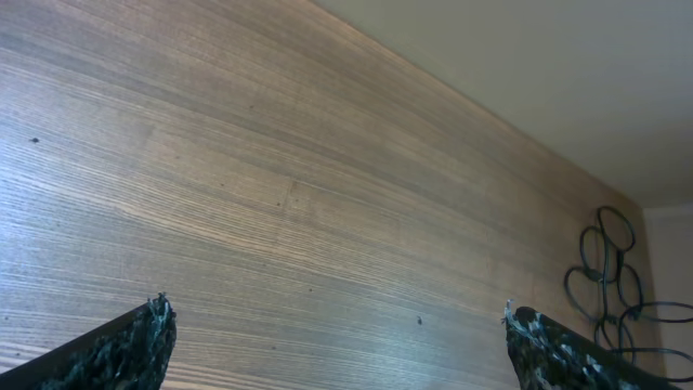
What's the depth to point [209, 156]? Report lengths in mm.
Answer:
393
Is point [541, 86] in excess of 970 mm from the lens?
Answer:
no
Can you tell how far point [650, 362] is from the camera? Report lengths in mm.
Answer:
765
